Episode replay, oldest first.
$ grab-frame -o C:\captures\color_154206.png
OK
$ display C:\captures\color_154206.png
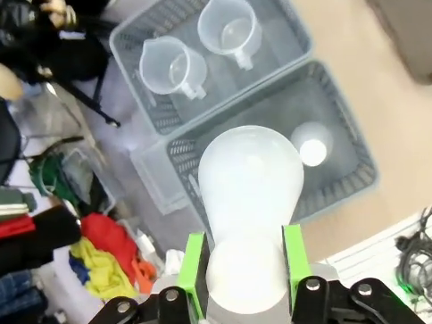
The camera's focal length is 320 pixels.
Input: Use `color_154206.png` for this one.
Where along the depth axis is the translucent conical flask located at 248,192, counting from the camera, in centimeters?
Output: 18.2
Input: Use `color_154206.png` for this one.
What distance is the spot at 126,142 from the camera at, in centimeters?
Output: 171.5
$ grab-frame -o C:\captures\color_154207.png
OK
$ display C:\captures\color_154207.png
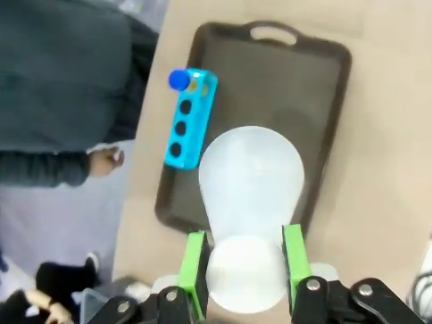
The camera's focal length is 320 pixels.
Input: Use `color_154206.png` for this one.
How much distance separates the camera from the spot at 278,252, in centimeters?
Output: 13.5
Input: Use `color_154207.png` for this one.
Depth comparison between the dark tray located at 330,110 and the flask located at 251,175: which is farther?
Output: dark tray
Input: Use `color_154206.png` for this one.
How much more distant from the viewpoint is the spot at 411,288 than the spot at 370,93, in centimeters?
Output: 10.0
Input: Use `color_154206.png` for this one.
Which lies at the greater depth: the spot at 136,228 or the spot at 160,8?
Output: spot at 136,228
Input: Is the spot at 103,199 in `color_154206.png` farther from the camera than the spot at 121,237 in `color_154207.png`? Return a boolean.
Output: True
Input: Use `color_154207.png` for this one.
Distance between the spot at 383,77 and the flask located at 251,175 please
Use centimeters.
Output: 41.4
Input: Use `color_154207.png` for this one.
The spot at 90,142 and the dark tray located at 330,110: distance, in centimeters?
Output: 50.8
